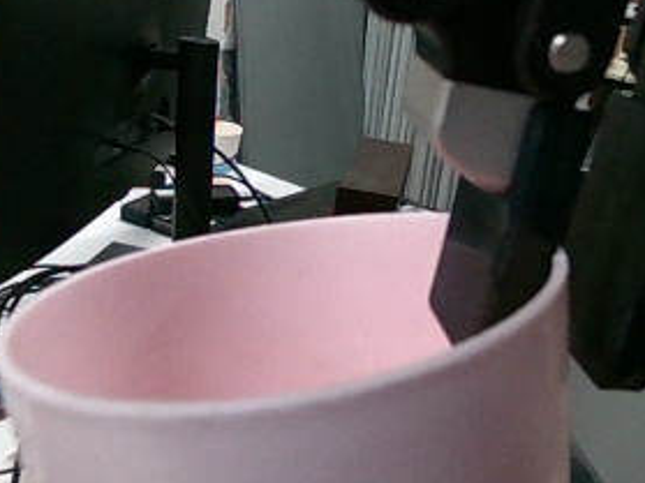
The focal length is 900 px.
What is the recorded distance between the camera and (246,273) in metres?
0.15

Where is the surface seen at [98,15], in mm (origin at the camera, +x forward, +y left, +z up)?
(834, 208, 211)

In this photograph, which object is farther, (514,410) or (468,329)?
(468,329)

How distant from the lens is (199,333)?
147 mm

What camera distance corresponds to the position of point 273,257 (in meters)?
0.15

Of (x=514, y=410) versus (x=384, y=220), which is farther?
(x=384, y=220)

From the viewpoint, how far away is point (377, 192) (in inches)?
45.92

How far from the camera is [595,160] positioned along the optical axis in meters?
0.14

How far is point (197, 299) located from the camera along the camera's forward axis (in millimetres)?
146

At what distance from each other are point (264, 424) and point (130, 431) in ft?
0.04

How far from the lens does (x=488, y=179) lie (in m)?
0.12

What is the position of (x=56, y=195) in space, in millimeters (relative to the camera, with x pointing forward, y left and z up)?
(850, 244, 45)

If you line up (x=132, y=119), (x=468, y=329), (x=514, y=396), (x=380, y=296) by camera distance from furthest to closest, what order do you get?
(x=132, y=119), (x=380, y=296), (x=468, y=329), (x=514, y=396)

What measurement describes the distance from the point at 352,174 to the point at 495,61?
3.639 ft

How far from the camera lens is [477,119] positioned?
116 millimetres

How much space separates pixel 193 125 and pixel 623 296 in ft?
2.79

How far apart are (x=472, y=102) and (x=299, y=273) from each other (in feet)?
0.16

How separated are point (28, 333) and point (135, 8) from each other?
0.84 m

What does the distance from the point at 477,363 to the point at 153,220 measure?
1.21 m

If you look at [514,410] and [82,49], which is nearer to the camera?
[514,410]

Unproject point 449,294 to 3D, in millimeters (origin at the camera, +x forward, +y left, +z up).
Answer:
(134, -19, -8)

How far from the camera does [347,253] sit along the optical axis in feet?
0.49

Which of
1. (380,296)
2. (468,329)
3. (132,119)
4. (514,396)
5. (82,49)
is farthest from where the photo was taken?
(132,119)
